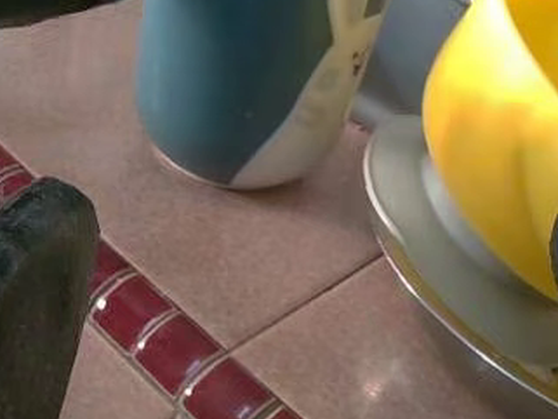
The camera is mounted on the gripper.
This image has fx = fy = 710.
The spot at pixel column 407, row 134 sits 22 centimetres from the camera.
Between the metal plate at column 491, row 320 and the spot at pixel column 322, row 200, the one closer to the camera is the metal plate at column 491, row 320.
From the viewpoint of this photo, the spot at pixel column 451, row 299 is 18 centimetres away.
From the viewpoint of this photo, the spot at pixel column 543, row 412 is 17 centimetres away.
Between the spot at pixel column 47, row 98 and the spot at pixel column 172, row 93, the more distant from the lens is the spot at pixel column 47, row 98.
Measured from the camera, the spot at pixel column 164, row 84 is 22 centimetres away.
